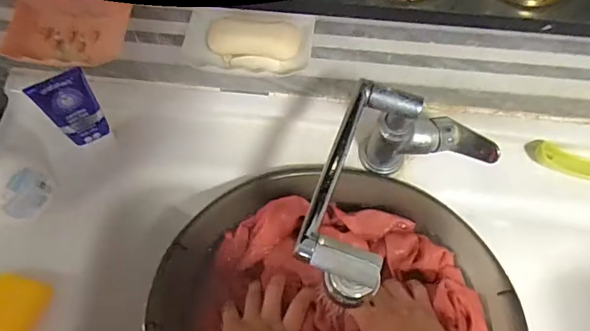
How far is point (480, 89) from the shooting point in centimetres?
56.6

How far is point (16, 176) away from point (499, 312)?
0.55m

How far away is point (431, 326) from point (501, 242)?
0.37 metres

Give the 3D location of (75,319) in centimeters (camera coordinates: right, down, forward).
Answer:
(-23.9, 16.8, 51.9)

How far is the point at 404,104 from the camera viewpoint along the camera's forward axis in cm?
45.8

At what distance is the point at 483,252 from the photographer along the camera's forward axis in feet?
1.81

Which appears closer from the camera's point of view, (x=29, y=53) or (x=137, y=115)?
(x=29, y=53)

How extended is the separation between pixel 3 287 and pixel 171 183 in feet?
0.70

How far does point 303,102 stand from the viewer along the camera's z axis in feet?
2.02

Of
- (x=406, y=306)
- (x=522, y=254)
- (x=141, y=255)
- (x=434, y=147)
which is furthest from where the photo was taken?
(x=522, y=254)

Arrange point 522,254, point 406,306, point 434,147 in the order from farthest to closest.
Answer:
point 522,254
point 434,147
point 406,306

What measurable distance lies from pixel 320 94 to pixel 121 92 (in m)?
0.25

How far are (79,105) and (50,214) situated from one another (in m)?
0.18

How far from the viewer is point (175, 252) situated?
1.700 feet

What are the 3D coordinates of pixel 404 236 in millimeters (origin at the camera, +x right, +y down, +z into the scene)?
(131, 85, 574)

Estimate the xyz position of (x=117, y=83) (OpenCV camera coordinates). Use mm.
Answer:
(-224, -104, 601)

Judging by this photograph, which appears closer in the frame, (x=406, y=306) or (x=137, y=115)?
(x=406, y=306)

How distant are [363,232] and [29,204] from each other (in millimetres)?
389

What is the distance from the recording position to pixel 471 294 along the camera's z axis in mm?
543

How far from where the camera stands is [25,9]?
512mm

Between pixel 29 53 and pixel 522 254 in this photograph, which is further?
pixel 522 254

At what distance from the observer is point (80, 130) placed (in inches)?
22.23

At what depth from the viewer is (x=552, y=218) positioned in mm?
643
